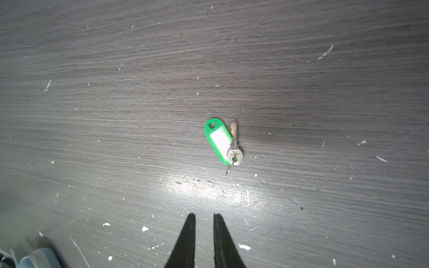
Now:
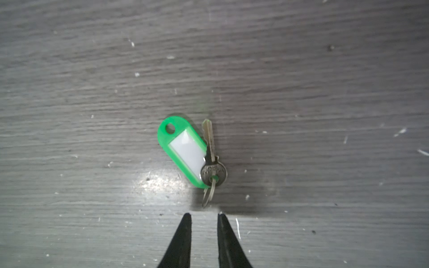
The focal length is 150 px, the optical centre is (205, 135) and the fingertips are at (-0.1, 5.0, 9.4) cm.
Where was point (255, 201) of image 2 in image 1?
[260, 179]
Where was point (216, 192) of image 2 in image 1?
[235, 169]
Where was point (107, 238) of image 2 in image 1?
[162, 192]
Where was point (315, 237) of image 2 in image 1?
[303, 213]
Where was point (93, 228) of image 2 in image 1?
[155, 184]
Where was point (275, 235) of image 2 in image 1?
[274, 206]
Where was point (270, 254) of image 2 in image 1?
[269, 221]
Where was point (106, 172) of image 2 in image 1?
[170, 148]
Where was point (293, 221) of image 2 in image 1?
[287, 198]
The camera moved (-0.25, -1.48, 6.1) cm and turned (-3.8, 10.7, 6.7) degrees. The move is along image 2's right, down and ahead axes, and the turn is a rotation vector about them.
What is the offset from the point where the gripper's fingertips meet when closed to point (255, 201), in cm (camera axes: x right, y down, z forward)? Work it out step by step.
Match in image 1: (260, 179)
Lens distortion: small
Without the rotation = (260, 179) rotated by (3.8, -10.7, -6.7) degrees = (233, 162)
Shift in y = 162 - 201 = -39 px
Pixels from centre = 162 - 135 = 27 px
Depth = (focal length * move down - pixels from centre * move ahead) / shift = (150 * (-1.48) - 27 * 6.1) / (-39) = (-222 - 164.7) / (-39) = -386.7 / (-39) = 9.9 cm
Right of the camera: about 3.3 cm
Down from the camera: about 4.1 cm
From the fingertips = (right, down, depth) - fingertips = (3.3, 4.1, 9.9) - (-0.1, 5.0, 9.4) = (3.4, -0.9, 0.5) cm
Between the fingers? maybe
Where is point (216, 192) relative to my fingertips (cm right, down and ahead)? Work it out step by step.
Match in image 1: (235, 169)
Lens distortion: small
Without the rotation = (235, 169) rotated by (3.8, -10.7, -6.7) degrees = (210, 156)
Shift in y = 156 - 192 = -36 px
Pixels from centre = 156 - 135 = 21 px
Depth = (focal length * move down - pixels from centre * move ahead) / shift = (150 * (-1.48) - 21 * 6.1) / (-36) = (-222 - 128.1) / (-36) = -350.1 / (-36) = 9.7 cm
Right of the camera: about 0.8 cm
Down from the camera: about 3.4 cm
From the fingertips = (right, down, depth) - fingertips = (0.8, 3.4, 9.7) - (-0.1, 5.0, 9.4) = (0.9, -1.6, 0.3) cm
Between the fingers? maybe
